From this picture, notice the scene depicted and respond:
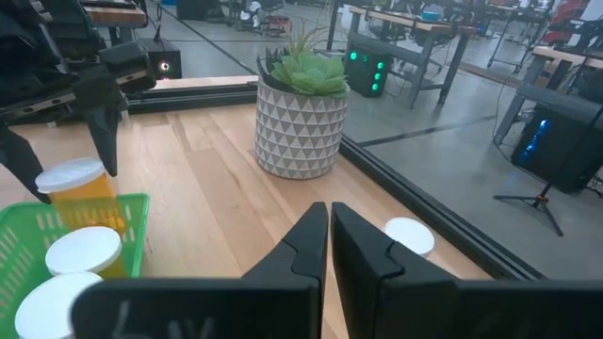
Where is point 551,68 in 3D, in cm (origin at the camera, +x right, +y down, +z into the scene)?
(210.4, -84.1, 253.4)

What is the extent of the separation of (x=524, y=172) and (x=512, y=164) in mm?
136

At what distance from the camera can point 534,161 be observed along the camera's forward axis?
8.327ft

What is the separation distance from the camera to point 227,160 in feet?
1.545

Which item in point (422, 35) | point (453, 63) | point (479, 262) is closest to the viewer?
point (479, 262)

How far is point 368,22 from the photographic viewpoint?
3516mm

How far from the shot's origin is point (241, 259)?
316mm

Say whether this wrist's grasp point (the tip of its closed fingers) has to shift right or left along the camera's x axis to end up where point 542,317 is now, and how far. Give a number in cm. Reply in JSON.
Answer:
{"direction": "right", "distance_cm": 1.7}

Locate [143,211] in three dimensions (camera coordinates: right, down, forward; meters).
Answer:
(-0.140, 0.038, 0.271)

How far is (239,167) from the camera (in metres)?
0.459

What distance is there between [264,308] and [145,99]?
65.3cm

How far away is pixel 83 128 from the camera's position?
503 millimetres

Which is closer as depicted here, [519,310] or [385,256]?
[519,310]

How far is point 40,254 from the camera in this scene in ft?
0.896

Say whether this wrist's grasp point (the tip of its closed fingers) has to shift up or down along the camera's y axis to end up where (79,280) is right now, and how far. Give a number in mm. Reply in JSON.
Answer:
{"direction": "down", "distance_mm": 56}

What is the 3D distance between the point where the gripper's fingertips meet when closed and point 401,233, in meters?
0.196

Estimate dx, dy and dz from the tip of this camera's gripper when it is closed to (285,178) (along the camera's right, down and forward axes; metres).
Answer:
(-0.033, -0.004, 0.340)

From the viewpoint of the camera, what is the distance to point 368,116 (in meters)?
3.167

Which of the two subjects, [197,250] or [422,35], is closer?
[197,250]

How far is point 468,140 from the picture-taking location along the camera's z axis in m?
2.945

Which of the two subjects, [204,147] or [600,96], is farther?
[600,96]

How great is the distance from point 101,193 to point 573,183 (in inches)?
122.26

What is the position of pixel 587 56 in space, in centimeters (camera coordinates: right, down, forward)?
(204.2, -80.1, 215.8)

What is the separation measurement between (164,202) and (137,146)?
15.5cm

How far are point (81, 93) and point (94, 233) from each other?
0.378 feet

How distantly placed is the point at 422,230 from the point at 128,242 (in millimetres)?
266

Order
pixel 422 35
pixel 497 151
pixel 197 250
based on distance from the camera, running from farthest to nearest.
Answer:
pixel 422 35
pixel 497 151
pixel 197 250
